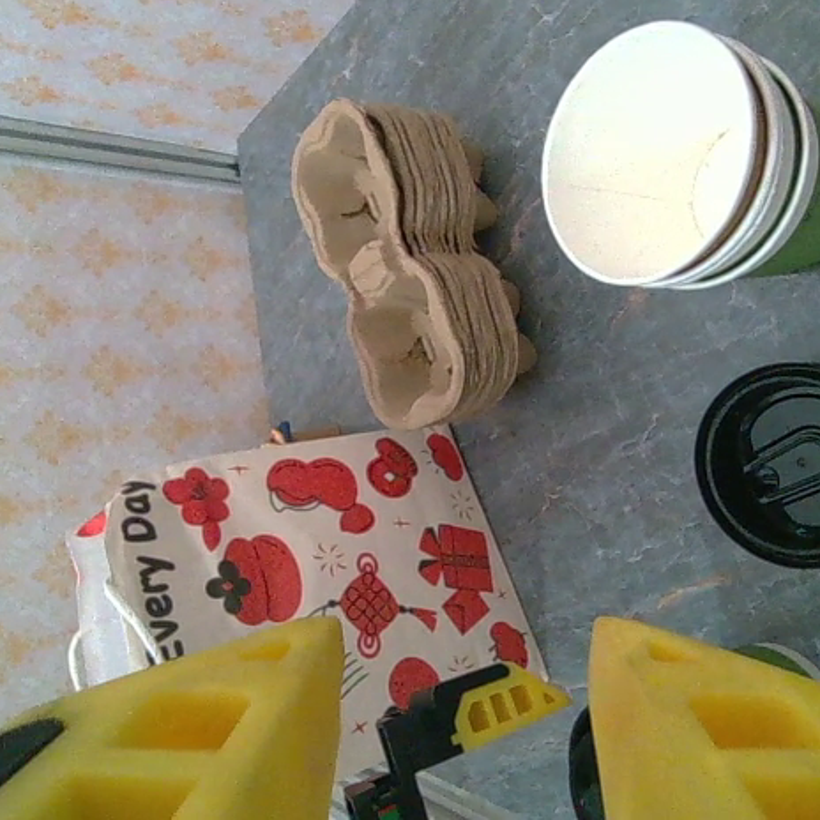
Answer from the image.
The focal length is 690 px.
Which vertical direction in the frame gets the stacked cups at (672, 149) over to the bag at (336, 555)?
(A) up
(B) down
Answer: B
Relative to the bag at (336, 555), which way is the stacked cups at (672, 149) in the photo: right or left?
(A) left
(B) right
Answer: B
If the cup carrier at (416, 265) stays put, which way does the stacked cups at (672, 149) go to reach it, right or left?
(A) right
(B) left
Answer: B
